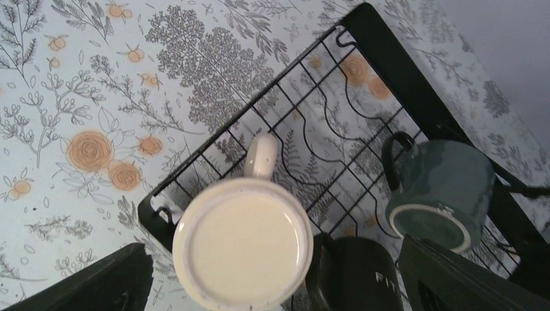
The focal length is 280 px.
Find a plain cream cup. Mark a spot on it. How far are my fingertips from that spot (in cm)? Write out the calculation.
Where the fingertips would meet: pixel (281, 256), depth ≈ 9.5 cm
Plain cream cup: pixel (243, 239), depth ≈ 19.9 cm
Ahead = object depth − fingertip depth = 19.9 − 9.5 = 10.4 cm
Right of the fingertips ≈ -2.5 cm
Down from the fingertips ≈ 2.4 cm
Straight-line distance = √(ahead² + right² + down²) = √(10.4² + (-2.5)² + 2.4²) = 11.0 cm
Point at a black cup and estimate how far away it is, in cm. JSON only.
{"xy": [353, 275], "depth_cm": 24.9}
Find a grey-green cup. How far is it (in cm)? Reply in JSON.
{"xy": [441, 191], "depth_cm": 25.1}
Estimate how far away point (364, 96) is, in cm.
34.4
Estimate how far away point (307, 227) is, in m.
0.210
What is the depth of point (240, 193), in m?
0.197
